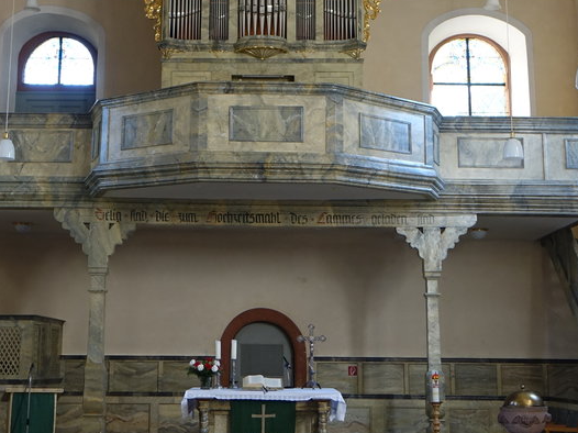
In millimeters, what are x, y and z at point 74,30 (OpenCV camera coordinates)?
(-3681, -3190, 17861)

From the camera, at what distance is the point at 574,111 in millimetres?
17621

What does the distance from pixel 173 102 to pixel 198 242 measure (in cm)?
461

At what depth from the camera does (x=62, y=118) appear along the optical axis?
46.1 ft

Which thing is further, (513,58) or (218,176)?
(513,58)

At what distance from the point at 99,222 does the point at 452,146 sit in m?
4.86

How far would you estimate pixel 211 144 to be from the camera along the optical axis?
12.7 m

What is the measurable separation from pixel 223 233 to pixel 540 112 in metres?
5.60

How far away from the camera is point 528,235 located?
1702 centimetres

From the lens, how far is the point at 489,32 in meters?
18.2

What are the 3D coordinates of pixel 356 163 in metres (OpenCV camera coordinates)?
(0.82, -0.65, 12.85)

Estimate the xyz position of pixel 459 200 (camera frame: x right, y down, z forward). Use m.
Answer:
(2.29, -0.22, 14.32)

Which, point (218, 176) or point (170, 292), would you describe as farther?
point (170, 292)

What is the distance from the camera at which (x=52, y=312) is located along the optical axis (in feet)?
55.7

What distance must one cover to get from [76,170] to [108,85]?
3853mm

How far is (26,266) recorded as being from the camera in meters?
17.0

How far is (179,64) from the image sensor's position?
1521 cm

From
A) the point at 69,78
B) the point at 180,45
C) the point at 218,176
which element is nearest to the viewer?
the point at 218,176

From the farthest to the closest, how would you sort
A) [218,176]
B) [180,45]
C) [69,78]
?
[69,78] > [180,45] > [218,176]

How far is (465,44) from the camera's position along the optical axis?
60.0 feet

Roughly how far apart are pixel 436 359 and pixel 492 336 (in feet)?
12.3

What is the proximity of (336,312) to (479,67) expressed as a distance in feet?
16.2

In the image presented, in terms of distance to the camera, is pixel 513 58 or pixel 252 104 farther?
pixel 513 58
